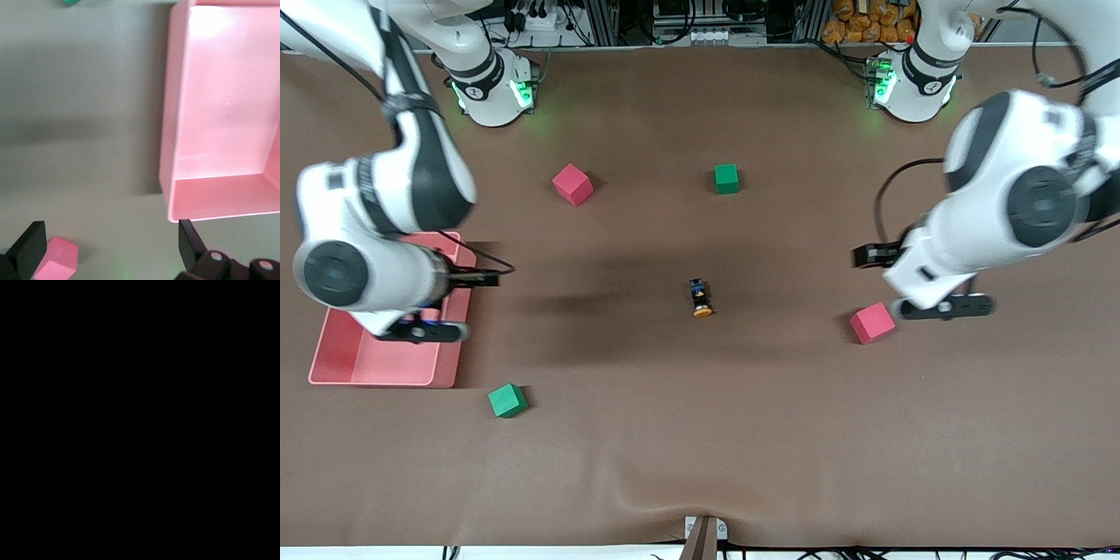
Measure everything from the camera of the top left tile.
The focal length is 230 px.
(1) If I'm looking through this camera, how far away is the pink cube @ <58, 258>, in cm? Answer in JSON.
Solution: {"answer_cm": 43.0}
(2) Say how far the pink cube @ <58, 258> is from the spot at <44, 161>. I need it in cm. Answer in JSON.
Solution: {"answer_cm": 20.0}
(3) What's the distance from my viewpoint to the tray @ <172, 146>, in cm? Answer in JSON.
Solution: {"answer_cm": 32.2}
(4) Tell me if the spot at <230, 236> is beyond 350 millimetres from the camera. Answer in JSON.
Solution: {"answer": true}
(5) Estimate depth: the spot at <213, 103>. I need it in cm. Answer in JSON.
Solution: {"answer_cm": 39.1}
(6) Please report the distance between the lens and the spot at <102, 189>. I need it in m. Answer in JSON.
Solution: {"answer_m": 0.433}
